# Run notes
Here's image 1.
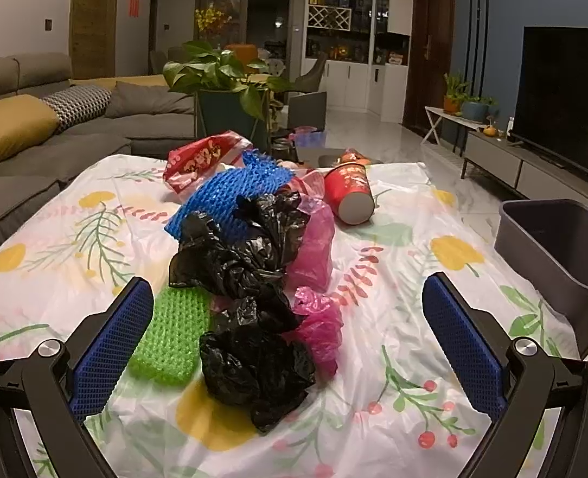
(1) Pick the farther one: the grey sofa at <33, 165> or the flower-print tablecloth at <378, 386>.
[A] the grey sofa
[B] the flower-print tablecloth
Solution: A
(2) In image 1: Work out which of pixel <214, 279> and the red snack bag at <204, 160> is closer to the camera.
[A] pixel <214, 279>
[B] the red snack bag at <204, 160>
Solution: A
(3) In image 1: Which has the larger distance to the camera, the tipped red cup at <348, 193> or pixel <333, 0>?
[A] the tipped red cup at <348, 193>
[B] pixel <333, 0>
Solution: B
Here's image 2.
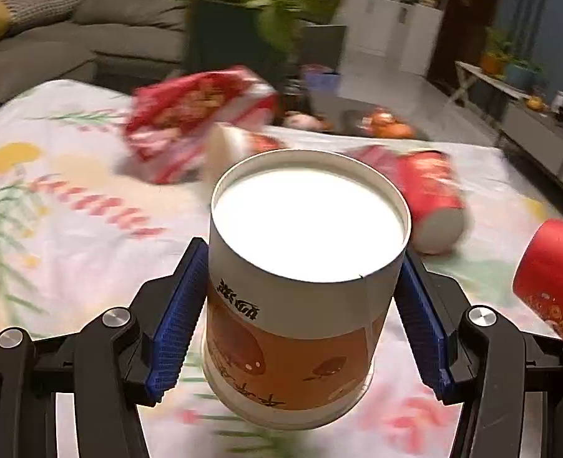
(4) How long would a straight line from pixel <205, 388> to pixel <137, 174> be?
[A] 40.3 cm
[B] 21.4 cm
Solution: B
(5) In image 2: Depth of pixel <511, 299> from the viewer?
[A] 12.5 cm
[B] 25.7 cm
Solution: B
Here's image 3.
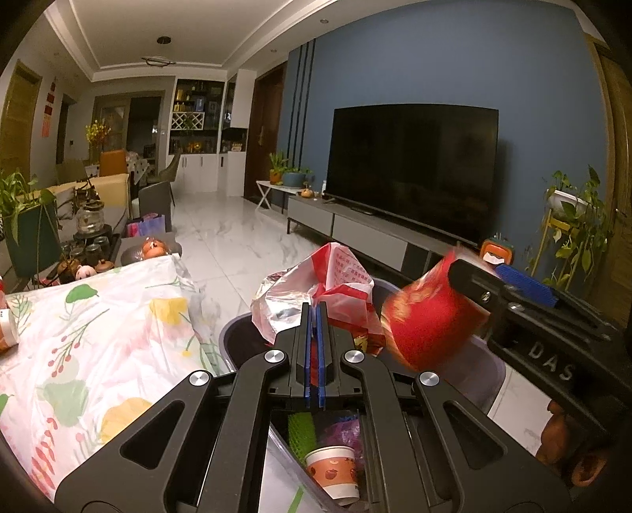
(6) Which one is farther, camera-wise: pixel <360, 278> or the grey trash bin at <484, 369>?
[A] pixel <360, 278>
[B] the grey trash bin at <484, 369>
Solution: B
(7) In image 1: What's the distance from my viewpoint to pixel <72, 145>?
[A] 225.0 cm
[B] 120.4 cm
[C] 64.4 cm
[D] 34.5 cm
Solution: B
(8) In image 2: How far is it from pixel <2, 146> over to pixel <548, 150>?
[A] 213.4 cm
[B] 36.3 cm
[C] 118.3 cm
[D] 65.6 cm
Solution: A
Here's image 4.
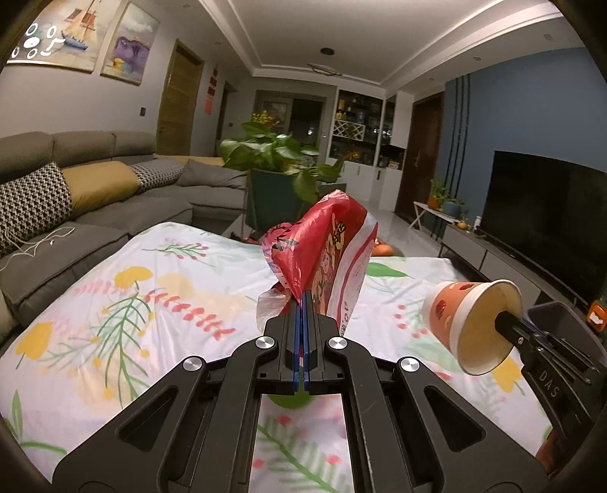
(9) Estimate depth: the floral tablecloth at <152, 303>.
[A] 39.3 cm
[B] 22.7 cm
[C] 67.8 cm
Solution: B
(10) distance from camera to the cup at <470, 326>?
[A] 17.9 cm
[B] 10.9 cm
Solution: B
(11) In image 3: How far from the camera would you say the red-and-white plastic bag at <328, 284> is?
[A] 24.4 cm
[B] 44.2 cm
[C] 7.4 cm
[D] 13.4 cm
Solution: D
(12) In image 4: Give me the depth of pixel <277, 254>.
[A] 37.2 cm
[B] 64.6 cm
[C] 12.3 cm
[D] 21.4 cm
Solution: C
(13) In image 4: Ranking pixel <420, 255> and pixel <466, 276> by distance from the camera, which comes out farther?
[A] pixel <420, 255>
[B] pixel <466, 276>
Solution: A
